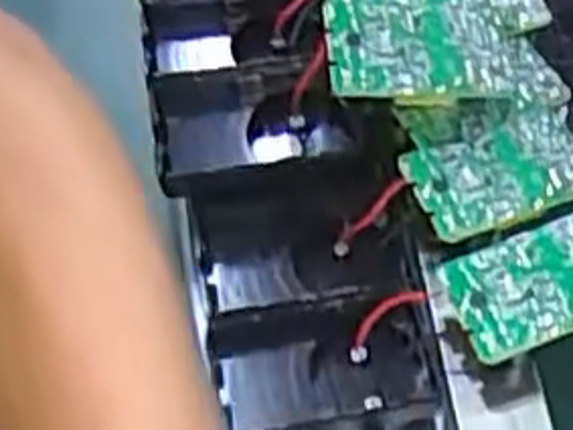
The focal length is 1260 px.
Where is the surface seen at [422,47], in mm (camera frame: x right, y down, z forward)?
(47, -57, 429)

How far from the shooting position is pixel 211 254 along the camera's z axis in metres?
0.450

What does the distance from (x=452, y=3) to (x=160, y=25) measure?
0.112 m

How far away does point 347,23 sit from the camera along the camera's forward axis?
0.433 m

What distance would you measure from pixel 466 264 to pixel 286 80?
96 mm

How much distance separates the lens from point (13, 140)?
32.5cm

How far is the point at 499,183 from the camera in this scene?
1.402ft

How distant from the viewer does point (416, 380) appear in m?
0.423

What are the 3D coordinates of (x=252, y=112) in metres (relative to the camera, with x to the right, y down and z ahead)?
(-0.012, -0.037, 0.461)

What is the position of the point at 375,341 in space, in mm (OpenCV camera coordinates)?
(30, 42, 421)

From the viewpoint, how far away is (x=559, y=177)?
0.427 meters

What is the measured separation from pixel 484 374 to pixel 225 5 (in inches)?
6.73

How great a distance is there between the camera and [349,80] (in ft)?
1.391

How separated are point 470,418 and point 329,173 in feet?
0.315

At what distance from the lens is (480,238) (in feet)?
1.364

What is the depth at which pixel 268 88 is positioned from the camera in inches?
17.79
